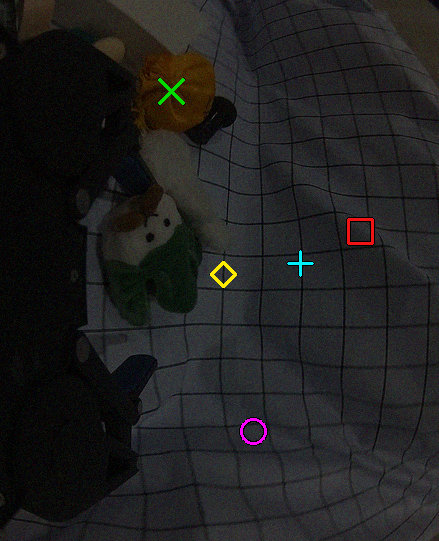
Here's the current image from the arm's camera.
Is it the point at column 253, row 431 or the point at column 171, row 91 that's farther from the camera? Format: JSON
{"result": "point at column 253, row 431"}

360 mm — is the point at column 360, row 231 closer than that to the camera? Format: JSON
{"result": true}

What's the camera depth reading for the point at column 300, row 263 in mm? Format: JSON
{"result_mm": 211}

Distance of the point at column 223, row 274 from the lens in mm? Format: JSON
{"result_mm": 242}

